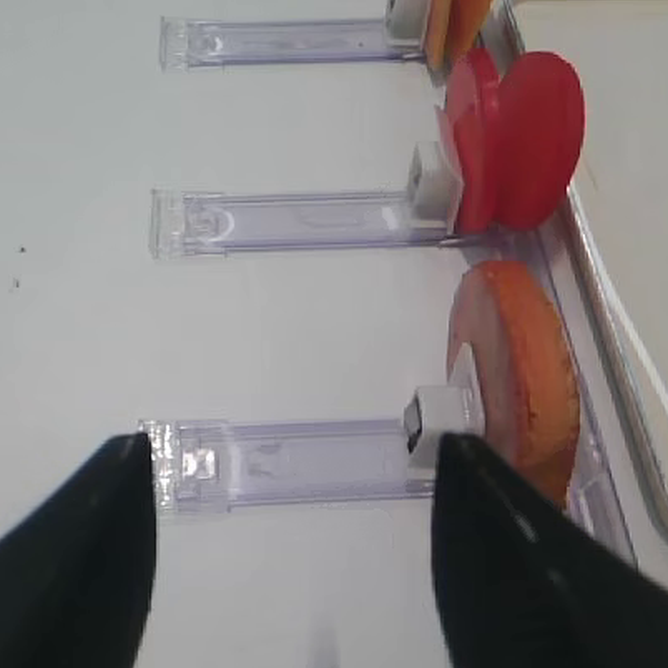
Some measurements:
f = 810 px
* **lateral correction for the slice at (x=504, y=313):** right
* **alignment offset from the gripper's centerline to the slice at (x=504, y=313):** right: 68 mm, then down: 34 mm
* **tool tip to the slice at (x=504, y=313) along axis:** 133 mm
